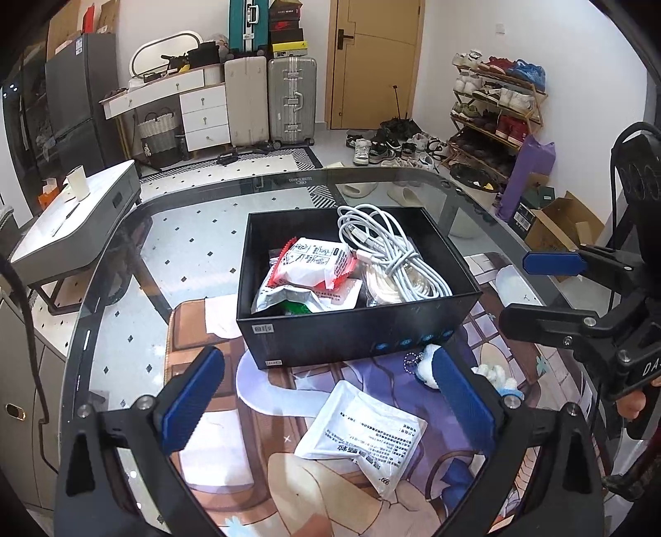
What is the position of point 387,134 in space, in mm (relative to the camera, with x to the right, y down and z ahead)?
(478, -1136, 1808)

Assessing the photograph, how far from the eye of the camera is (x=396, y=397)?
17.8 cm

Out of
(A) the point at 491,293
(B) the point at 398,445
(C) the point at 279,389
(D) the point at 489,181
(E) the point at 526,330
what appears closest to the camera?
(E) the point at 526,330

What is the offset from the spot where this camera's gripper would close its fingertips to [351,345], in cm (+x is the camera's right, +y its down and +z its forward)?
(1.7, 1.8, 5.0)

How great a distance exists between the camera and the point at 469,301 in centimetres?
16.8

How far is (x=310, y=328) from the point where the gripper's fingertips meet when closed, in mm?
27

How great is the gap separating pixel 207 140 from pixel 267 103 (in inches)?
20.22

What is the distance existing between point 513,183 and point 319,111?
1.750m

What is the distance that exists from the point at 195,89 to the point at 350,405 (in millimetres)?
1952

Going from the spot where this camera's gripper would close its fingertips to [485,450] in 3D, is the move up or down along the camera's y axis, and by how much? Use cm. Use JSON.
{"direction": "down", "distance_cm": 1.8}

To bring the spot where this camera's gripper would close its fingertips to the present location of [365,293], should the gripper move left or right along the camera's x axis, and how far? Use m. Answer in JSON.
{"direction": "right", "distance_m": 0.031}

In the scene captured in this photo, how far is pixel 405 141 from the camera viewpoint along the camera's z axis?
181.4cm

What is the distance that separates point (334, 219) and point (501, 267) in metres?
0.248

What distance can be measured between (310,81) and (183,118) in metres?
0.935

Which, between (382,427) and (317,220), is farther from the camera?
(317,220)

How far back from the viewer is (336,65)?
5.480 feet

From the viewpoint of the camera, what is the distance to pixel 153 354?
20.1 cm

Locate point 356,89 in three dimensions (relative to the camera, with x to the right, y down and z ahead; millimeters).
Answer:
(255, -1708, 1877)

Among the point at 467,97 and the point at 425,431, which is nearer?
the point at 425,431

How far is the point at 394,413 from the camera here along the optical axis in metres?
0.165

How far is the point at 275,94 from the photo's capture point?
1407mm

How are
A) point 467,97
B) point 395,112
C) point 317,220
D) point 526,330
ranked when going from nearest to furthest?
point 526,330 → point 317,220 → point 467,97 → point 395,112

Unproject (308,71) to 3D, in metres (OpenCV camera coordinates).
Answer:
(-0.141, -1.385, 1.319)

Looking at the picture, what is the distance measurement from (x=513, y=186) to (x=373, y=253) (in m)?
1.429

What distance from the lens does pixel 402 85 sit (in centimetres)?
189.1

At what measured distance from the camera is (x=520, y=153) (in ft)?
3.203
